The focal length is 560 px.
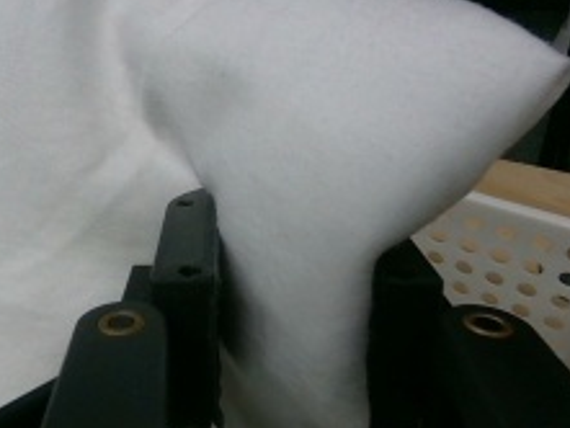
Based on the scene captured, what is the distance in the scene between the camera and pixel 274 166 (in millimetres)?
84

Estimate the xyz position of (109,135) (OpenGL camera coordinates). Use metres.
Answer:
(-0.033, 0.015, -0.102)

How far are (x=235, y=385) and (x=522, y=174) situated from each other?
1.176 ft

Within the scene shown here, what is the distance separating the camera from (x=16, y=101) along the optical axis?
4.20 inches

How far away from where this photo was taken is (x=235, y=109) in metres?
0.087

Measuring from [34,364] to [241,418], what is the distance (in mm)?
39

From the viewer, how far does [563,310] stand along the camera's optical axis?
0.283 m

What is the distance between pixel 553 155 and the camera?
0.930m

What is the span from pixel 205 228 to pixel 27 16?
0.201 feet

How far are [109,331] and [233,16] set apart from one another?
2.07 inches

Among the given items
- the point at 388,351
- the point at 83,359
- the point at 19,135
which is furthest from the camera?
the point at 19,135

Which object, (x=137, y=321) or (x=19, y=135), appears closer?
(x=137, y=321)

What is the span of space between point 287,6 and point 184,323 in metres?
0.049

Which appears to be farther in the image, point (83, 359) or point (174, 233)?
point (174, 233)

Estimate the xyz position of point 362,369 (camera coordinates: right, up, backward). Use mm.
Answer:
(11, -23, -83)

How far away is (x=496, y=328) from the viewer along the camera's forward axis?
7.5 cm

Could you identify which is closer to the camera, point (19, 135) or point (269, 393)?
point (269, 393)

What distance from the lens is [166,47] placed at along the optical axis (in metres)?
0.094

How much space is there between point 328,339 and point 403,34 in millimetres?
43

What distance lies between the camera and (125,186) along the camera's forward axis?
3.96 inches

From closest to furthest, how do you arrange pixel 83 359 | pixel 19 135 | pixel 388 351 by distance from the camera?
pixel 83 359
pixel 388 351
pixel 19 135

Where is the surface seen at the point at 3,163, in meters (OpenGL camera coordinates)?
(-0.058, 0.010, -0.108)

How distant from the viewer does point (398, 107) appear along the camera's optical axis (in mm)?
75
